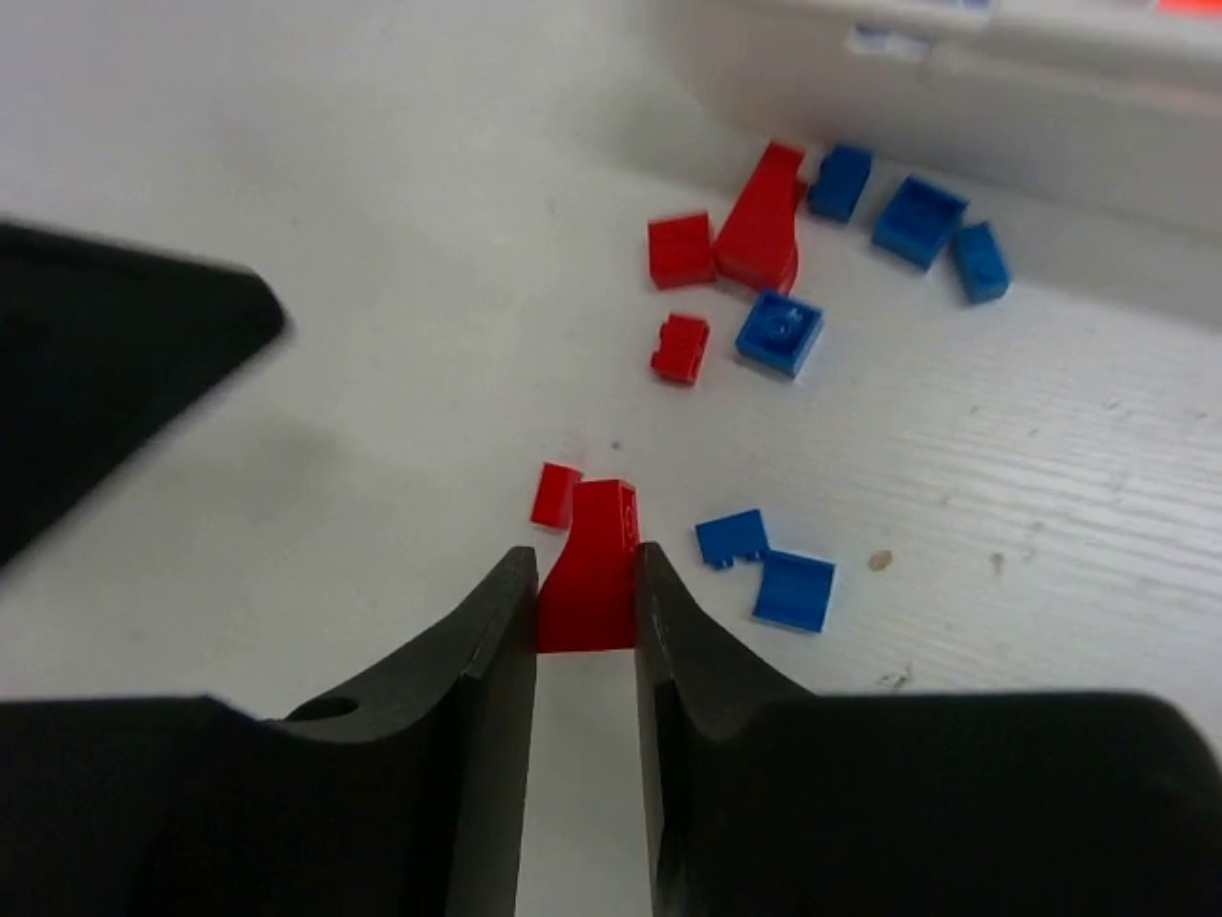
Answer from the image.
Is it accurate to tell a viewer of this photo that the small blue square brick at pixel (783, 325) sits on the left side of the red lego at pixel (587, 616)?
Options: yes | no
no

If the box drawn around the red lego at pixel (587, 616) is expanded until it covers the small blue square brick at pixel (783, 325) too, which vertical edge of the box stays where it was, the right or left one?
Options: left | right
left

